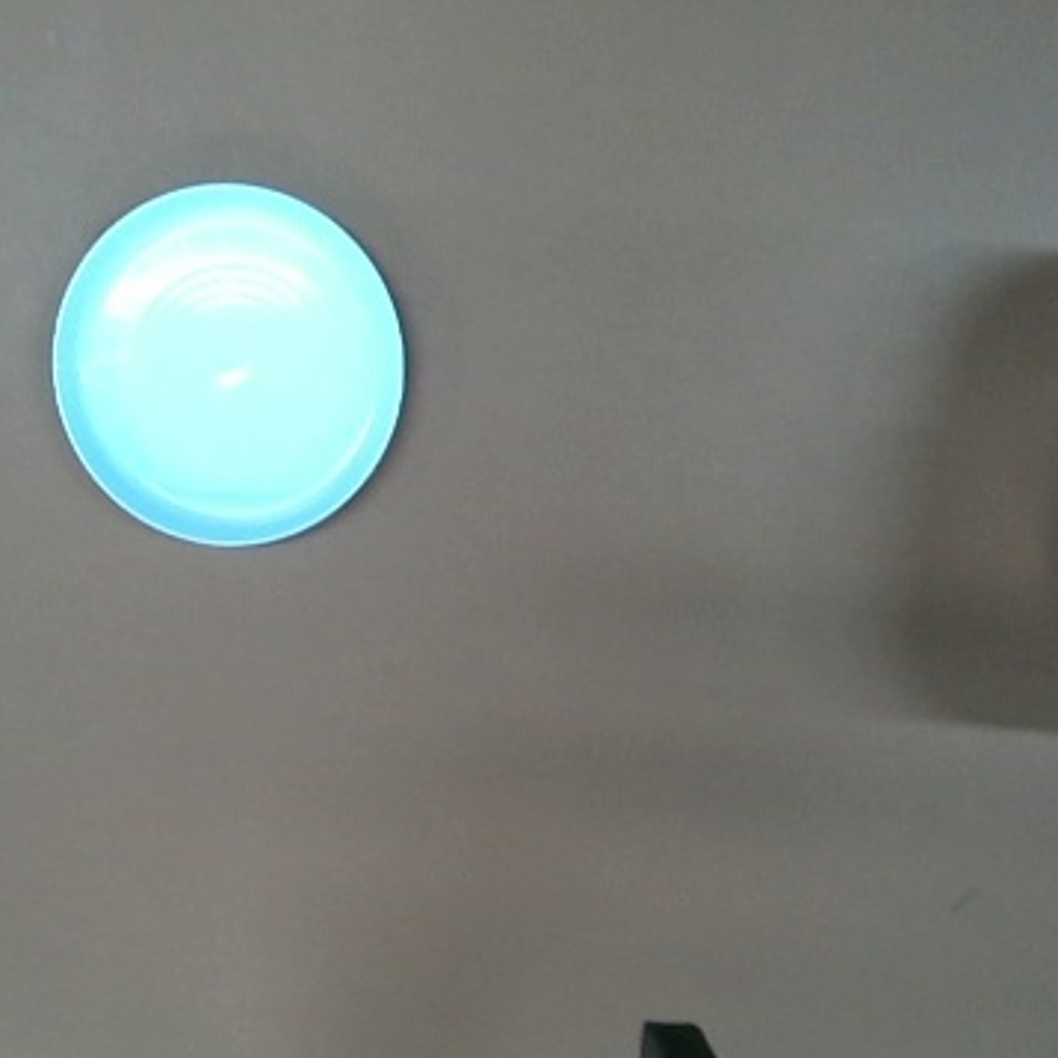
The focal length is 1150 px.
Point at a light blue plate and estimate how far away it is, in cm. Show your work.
Location: (229, 338)
Endpoints: (229, 184), (229, 545)
Size in pixels = 545 - 184 = 361 px
True size ≈ 18.6 cm
Depth = focal length * true size / size in pixels = 1150 * 18.6 / 361 = 59.3 cm
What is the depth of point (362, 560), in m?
0.64
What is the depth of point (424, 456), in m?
0.63
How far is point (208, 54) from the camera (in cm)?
58.4
